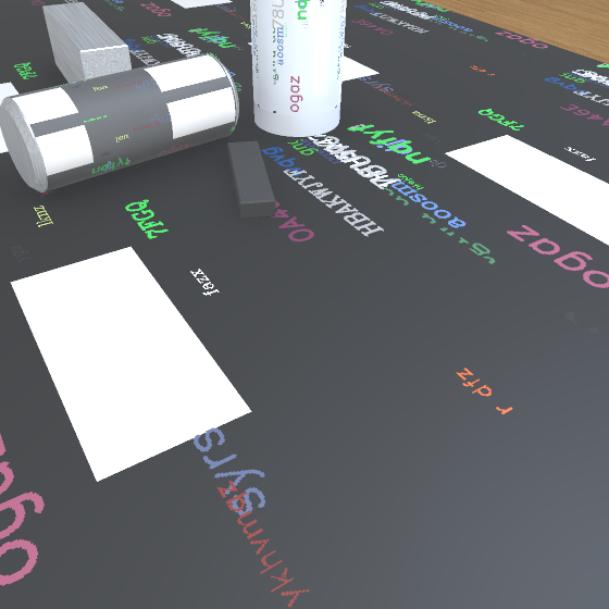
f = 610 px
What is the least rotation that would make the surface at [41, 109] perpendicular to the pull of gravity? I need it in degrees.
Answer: 30 degrees.
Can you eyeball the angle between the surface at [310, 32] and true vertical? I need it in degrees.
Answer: 0 degrees.
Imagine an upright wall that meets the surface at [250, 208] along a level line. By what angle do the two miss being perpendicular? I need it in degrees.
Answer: 88 degrees.
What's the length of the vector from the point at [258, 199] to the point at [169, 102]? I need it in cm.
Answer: 8.7cm.
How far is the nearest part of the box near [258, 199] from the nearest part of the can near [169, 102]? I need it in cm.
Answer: 1.1cm.
